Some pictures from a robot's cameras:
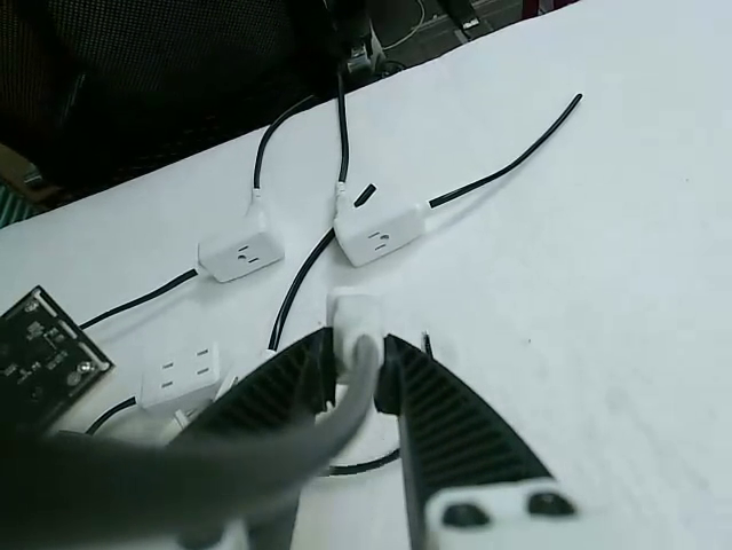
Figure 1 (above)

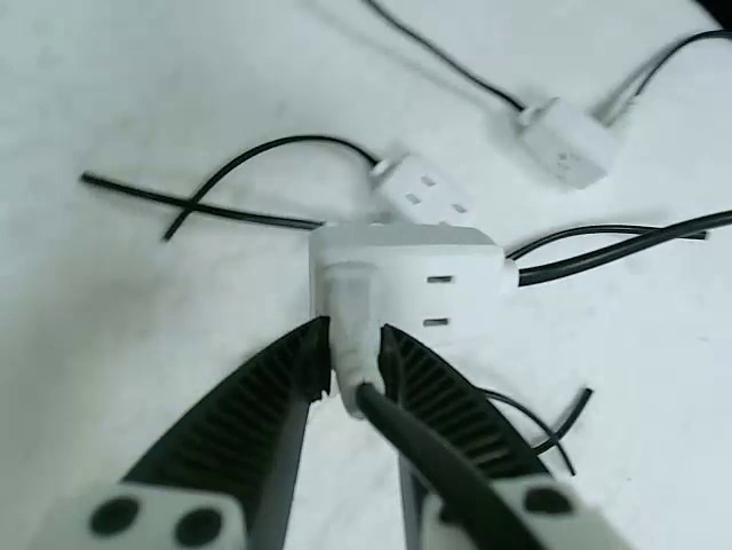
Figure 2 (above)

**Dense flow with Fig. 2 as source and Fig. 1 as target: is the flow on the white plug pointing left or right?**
Left

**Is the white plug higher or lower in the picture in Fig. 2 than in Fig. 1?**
Higher

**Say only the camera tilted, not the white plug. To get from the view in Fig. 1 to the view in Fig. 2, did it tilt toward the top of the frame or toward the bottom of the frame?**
Toward the bottom of the frame

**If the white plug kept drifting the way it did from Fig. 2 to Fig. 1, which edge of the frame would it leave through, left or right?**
Left

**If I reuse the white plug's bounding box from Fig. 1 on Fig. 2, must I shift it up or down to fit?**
Up

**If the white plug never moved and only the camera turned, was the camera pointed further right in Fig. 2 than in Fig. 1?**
No

